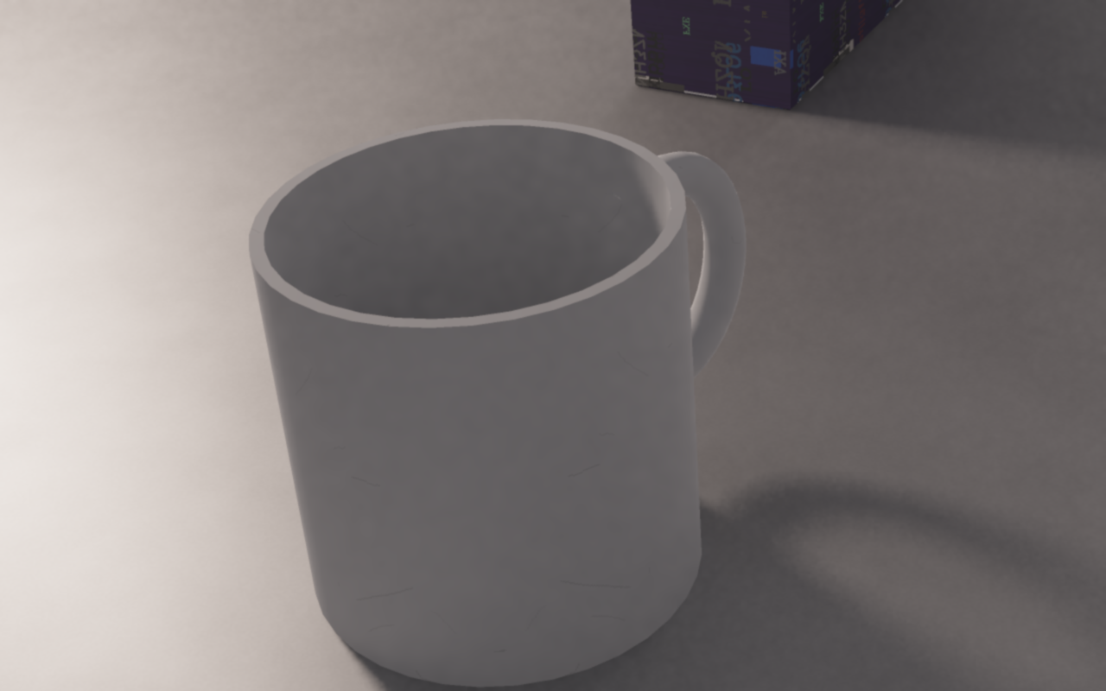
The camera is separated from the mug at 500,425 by 13.1 in.
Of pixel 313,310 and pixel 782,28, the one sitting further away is pixel 782,28.
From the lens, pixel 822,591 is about 15.1 in away.
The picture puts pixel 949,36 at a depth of 24.8 in.
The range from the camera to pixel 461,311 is 16.4 in.
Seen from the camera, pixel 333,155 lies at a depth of 15.1 in.
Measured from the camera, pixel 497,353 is 12.7 in away.
